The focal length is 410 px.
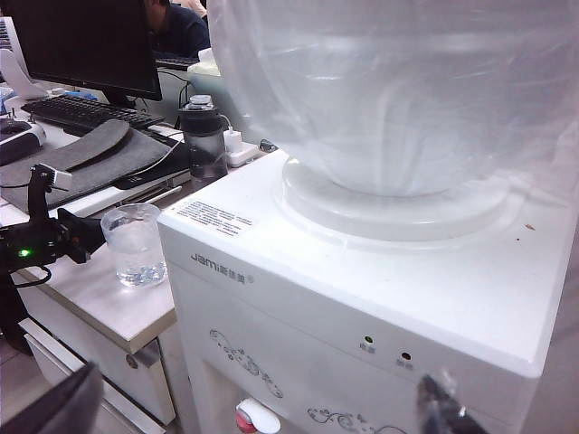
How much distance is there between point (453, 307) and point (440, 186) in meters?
0.09

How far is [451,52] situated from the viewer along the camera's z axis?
0.21 m

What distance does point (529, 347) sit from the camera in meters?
0.22

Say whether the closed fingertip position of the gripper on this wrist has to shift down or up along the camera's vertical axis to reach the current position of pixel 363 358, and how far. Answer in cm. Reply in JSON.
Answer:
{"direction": "down", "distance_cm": 5.6}

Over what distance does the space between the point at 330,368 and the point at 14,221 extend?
59.2cm

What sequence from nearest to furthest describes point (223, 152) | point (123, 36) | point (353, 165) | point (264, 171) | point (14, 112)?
point (353, 165) < point (264, 171) < point (223, 152) < point (123, 36) < point (14, 112)

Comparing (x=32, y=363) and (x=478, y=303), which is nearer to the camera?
(x=478, y=303)

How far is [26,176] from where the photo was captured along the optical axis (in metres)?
0.74

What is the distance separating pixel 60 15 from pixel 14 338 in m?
1.06

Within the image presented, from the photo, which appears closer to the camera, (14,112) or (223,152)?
(223,152)

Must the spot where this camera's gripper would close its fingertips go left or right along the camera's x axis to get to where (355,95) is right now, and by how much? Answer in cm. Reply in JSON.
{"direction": "right", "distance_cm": 4.3}

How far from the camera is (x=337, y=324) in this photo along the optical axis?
0.883 ft

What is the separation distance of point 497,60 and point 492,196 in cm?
13.9

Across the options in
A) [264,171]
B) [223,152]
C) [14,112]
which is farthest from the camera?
[14,112]

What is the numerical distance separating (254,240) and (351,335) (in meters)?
0.10

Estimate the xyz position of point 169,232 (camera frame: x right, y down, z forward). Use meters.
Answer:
(-0.105, 0.014, 0.347)

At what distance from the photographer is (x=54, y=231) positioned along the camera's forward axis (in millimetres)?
536

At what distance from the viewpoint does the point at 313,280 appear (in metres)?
0.27

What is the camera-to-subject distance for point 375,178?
28.5 cm

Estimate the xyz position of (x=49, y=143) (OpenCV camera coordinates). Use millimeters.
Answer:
(-554, -164, 934)

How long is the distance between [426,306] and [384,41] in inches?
6.02

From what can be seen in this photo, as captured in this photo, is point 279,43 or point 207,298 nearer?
point 279,43

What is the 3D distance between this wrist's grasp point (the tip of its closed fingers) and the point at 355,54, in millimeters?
178

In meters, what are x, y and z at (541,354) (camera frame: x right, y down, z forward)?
(0.130, 0.074, 0.218)

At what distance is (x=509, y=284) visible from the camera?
0.26 meters

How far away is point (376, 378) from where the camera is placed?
26.9 centimetres

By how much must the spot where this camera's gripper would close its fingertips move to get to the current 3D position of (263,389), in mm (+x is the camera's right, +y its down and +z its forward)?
(-18, 112, 258)
